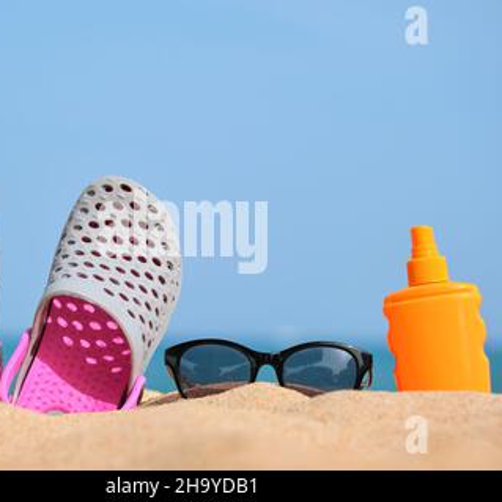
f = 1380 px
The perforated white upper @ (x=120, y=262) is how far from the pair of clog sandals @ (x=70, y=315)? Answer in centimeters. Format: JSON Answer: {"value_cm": 6.3}
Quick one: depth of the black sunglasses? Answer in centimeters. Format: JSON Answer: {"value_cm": 97.8}
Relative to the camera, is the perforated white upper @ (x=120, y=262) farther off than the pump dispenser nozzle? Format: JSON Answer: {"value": true}
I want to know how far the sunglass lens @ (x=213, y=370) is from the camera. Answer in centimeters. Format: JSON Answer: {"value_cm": 98.2}
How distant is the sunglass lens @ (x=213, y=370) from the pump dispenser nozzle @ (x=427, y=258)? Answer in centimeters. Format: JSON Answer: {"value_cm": 18.4}
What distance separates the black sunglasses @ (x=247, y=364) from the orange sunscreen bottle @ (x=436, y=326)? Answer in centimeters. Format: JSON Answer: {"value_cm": 16.0}
